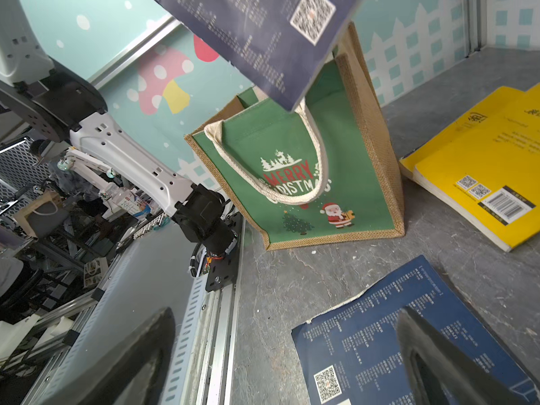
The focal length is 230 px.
Need to align with the barcode at 313,14: what's my horizontal and vertical correction?
[A] 0.016 m right, 0.120 m down
[B] 0.016 m right, 0.120 m up
=> [B]
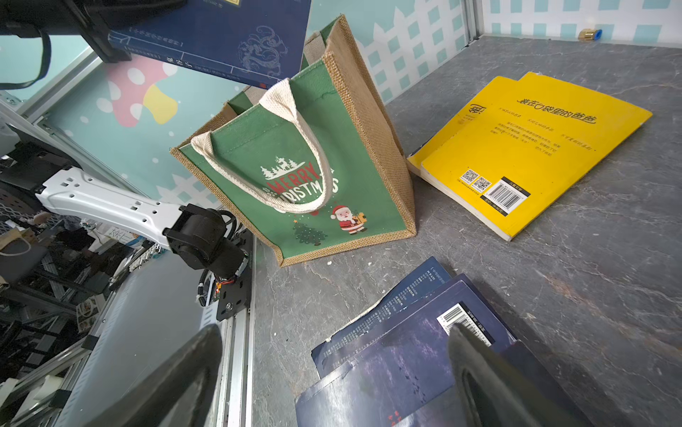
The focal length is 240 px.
Need to align with the yellow book at 552,126: what's my horizontal and vertical correction?
[A] 0.271 m left, 0.038 m up
[B] 0.271 m right, 0.038 m up
[C] 0.271 m left, 0.038 m down
[D] 0.271 m right, 0.038 m down
=> [B]
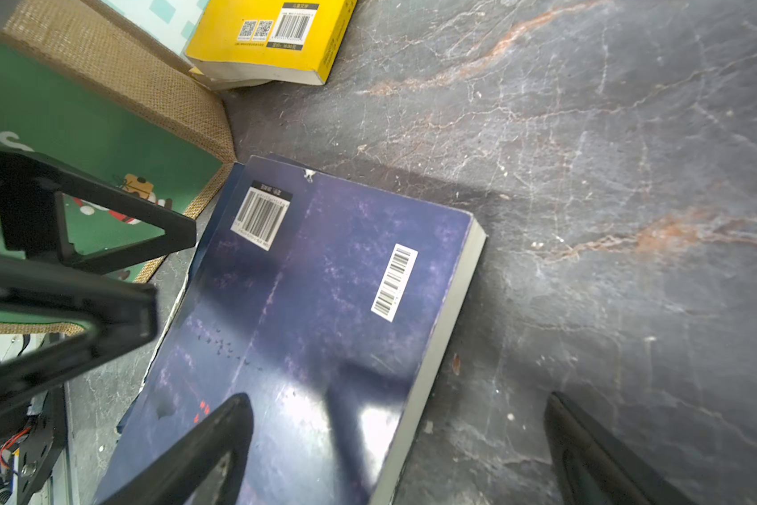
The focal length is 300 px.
Need to align with the book at 268,34: what's my horizontal and vertical correction?
[A] 0.105 m left, 0.121 m down
[B] 0.105 m left, 0.121 m up
[C] 0.105 m right, 0.121 m down
[D] 0.105 m right, 0.121 m up
=> [B]
